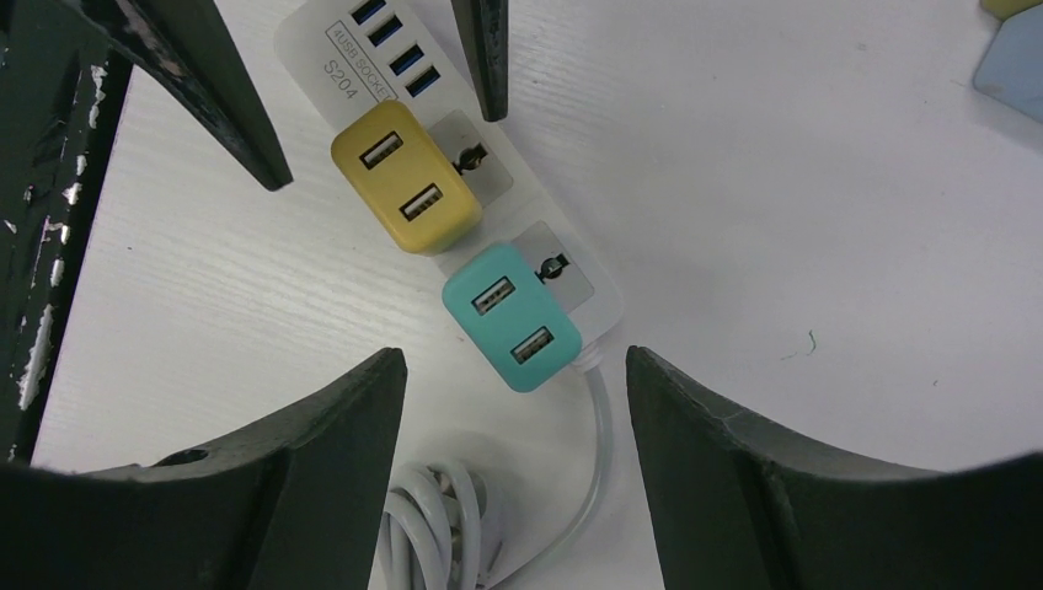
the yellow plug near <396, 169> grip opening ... 2.4cm
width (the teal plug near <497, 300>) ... 2.5cm
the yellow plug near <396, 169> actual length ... 4.2cm
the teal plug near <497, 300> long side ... 3.9cm
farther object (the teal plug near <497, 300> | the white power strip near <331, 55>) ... the white power strip
